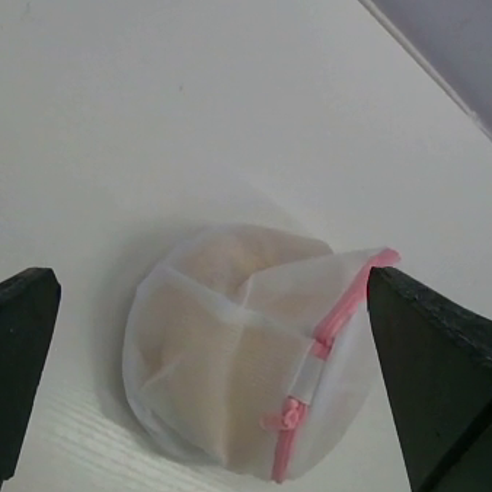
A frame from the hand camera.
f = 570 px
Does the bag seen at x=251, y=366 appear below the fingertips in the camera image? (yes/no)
Yes.

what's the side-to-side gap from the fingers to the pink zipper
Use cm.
Around 6.1 cm right.

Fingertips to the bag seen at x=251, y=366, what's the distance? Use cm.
The bag is 17.3 cm away.

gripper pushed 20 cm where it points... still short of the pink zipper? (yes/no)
No

